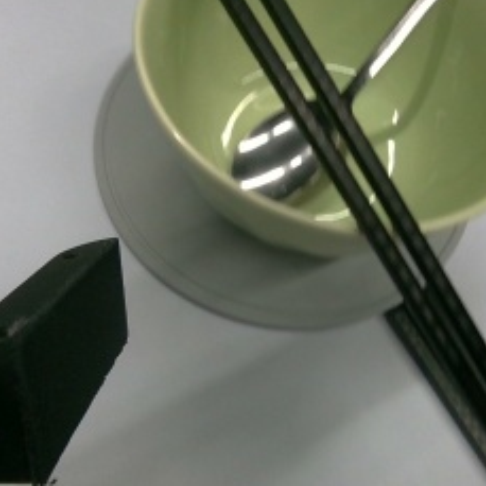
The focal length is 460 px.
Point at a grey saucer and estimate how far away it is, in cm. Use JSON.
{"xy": [270, 287], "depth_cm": 16.8}
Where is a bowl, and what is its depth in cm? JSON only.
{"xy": [453, 105], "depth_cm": 17.1}
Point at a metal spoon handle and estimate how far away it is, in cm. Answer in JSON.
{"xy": [368, 66], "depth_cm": 16.2}
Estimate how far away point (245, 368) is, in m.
0.160
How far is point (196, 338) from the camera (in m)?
0.161
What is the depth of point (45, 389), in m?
0.066
